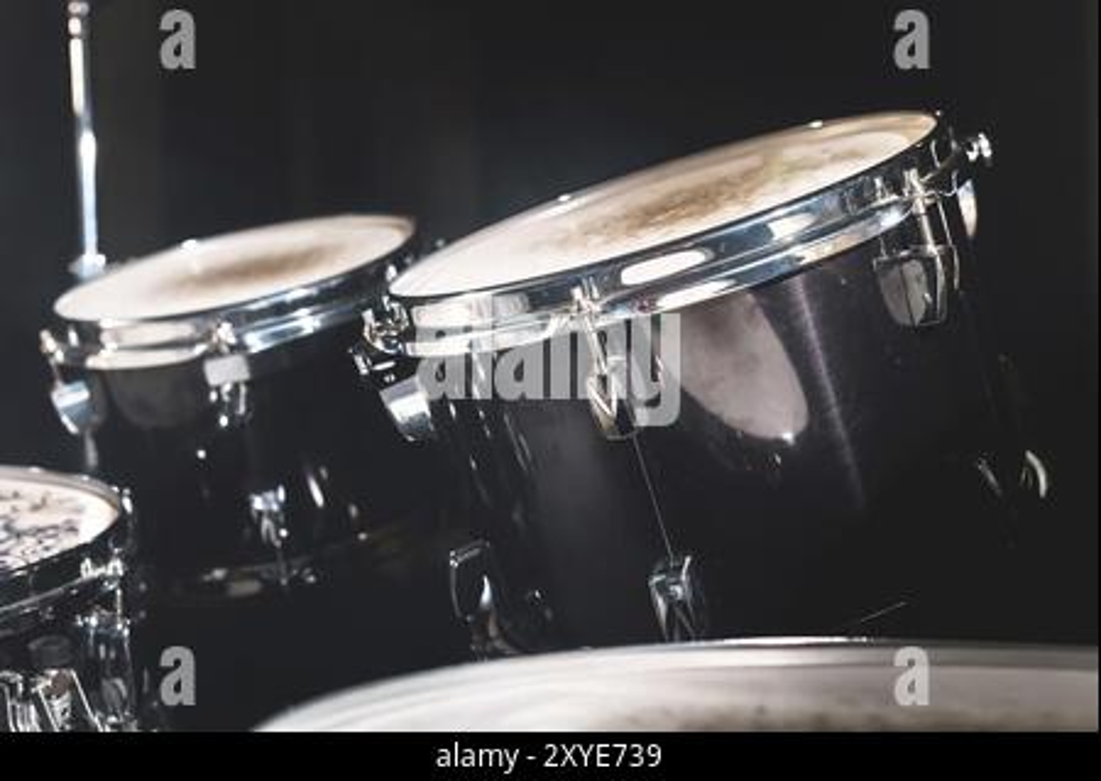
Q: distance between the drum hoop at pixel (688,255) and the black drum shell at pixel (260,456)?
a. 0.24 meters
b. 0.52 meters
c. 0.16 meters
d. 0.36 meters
d.
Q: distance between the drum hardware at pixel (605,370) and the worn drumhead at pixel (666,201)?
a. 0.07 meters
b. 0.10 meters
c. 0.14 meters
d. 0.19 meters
d.
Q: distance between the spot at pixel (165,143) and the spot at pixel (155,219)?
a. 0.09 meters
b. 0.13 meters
a.
